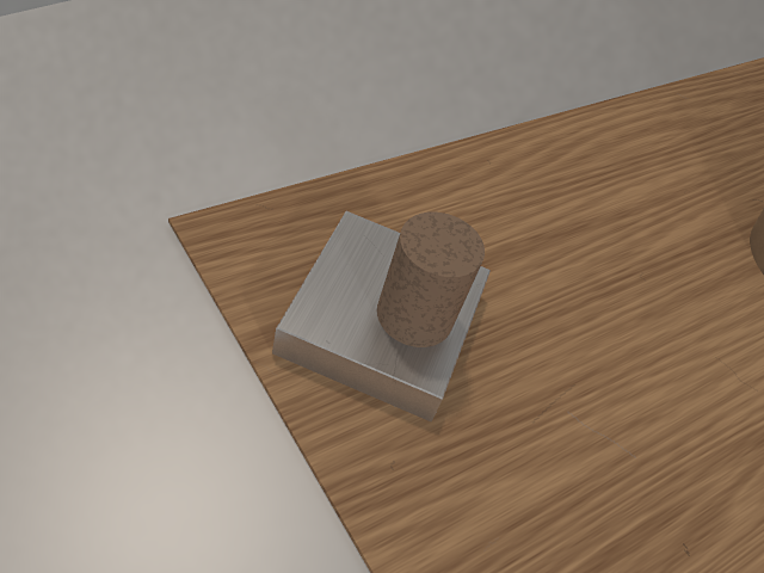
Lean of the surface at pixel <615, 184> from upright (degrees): 90
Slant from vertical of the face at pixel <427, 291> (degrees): 0
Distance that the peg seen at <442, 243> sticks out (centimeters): 4
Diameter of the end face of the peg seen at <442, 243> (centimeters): 3
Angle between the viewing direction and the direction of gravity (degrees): 41
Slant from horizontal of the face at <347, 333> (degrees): 0
